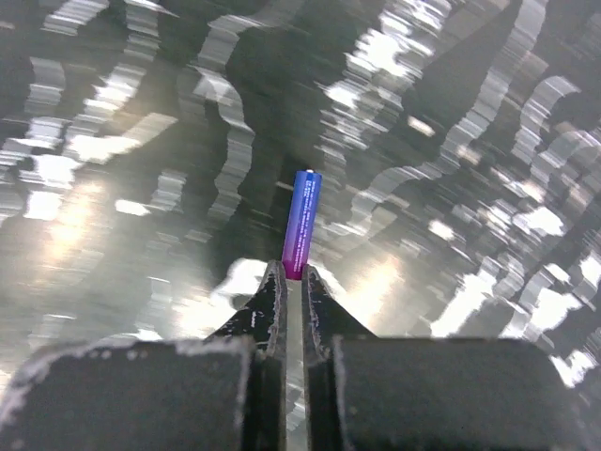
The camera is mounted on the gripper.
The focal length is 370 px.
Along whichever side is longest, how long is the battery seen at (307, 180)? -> ~4.3 cm.
